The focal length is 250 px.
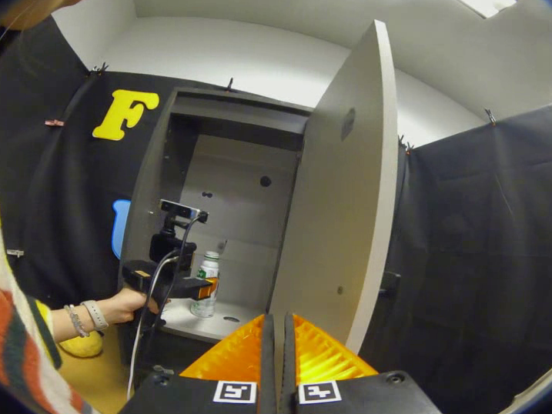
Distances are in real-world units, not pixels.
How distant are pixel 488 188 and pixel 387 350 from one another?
0.839 metres

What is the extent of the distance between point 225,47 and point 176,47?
302 mm

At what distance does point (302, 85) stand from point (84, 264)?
1.500m

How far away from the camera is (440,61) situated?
51.89 inches

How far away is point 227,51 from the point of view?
47.05 inches

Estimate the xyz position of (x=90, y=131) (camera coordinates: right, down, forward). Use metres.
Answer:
(-0.818, -0.373, 0.808)

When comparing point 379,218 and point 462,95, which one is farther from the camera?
point 462,95

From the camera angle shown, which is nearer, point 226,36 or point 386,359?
point 386,359

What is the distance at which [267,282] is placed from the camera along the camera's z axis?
0.714 metres

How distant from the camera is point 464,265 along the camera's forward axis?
0.672m

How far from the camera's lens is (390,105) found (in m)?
0.170

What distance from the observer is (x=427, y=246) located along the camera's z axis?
33.32 inches

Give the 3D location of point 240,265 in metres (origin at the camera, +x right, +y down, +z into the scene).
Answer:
(-0.107, 0.201, 0.717)

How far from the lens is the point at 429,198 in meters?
0.907

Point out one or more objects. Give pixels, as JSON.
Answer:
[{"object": "cabinet door", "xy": [343, 206]}]

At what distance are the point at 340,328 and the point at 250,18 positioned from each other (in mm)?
2188

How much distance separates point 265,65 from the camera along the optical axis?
1.246 metres

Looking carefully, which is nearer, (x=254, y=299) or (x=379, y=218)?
(x=379, y=218)
